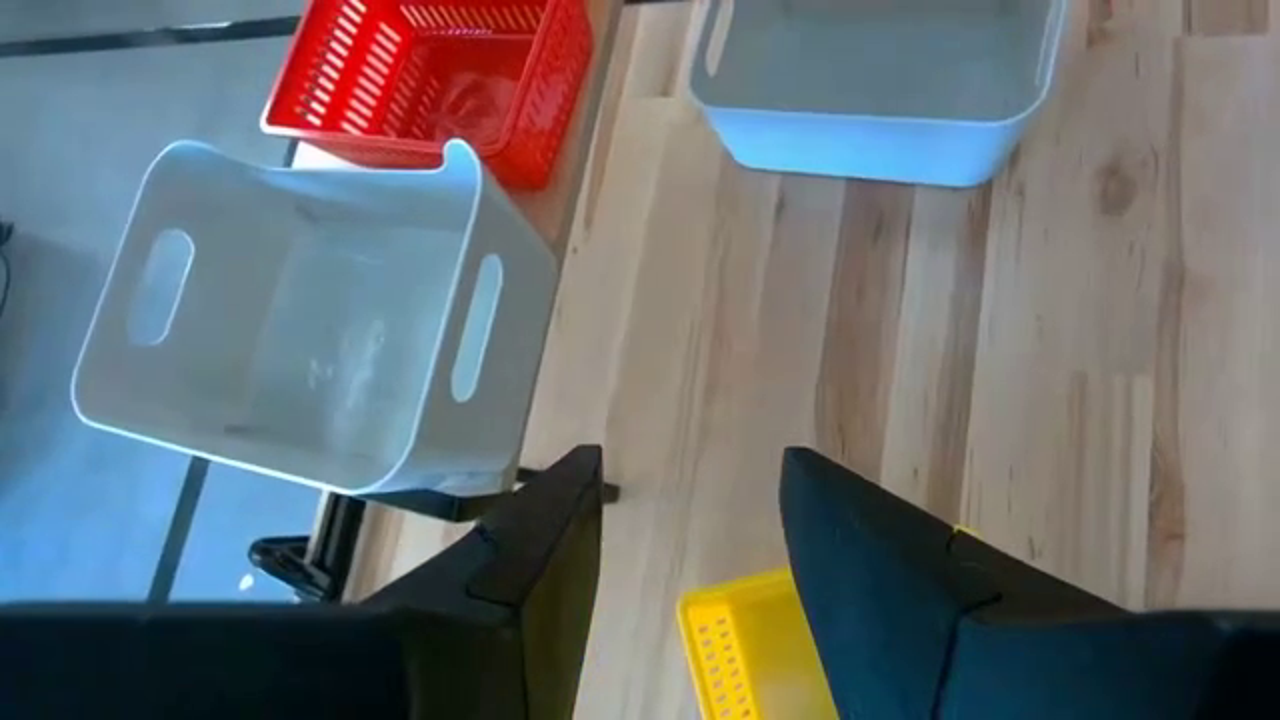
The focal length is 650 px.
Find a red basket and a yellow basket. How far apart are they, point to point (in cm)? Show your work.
Red basket: pixel (411, 73), depth ≈ 39.1 cm
Yellow basket: pixel (745, 627), depth ≈ 38.3 cm
Offset across the image ≈ 38.9 cm
Depth offset = 39.1 - 38.3 = 0.8 cm
Distance = √(offset across the image² + depth offset²) = √(38.9² + 0.8²) = 38.9 cm
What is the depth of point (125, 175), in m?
2.044
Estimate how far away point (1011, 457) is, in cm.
36.1
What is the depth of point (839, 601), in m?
0.084
